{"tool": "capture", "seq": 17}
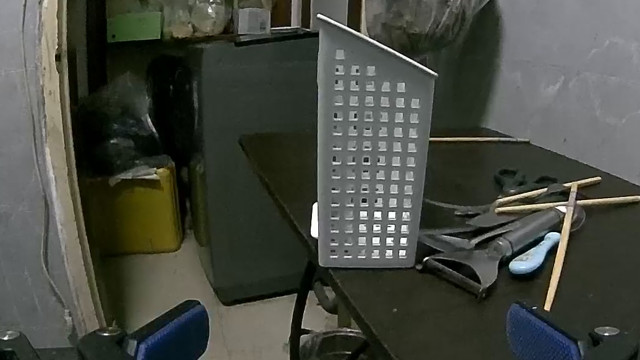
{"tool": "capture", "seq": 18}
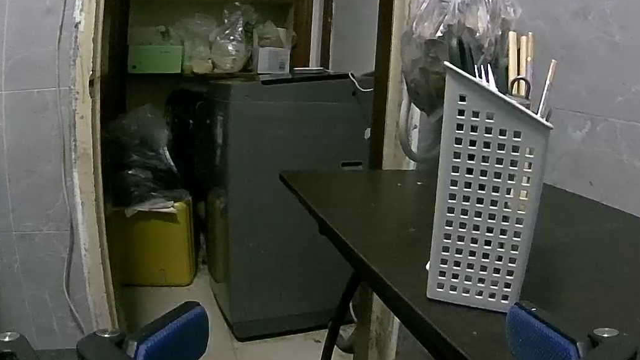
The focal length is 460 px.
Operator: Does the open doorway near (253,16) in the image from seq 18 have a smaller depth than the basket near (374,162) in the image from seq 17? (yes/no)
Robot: No.
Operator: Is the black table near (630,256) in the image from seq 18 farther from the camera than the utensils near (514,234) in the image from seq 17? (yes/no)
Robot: Yes.
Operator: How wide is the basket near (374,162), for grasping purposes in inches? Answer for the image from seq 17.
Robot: 3
